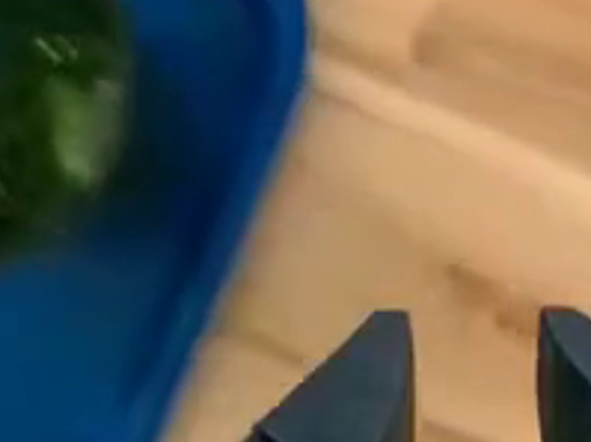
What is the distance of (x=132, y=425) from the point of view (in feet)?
1.03

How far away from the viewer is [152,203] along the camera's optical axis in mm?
318

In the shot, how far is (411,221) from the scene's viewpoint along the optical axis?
309mm

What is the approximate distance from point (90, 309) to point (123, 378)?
0.02 metres

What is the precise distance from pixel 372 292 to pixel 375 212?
0.03 meters

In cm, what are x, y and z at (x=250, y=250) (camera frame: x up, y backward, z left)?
(-0.9, -31.4, 1.3)

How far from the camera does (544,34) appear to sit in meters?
0.30

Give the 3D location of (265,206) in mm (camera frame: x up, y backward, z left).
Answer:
(5, -314, 9)

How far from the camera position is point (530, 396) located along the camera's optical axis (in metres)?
0.30

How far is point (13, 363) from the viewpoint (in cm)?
32.2

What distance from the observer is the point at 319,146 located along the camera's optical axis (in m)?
0.31

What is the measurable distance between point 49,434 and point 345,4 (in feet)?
0.55

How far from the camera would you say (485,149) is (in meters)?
0.31

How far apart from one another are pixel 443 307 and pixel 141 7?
13.9 cm

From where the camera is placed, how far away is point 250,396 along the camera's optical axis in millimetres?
314

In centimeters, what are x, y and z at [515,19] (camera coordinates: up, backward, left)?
(6.6, -30.6, -7.2)
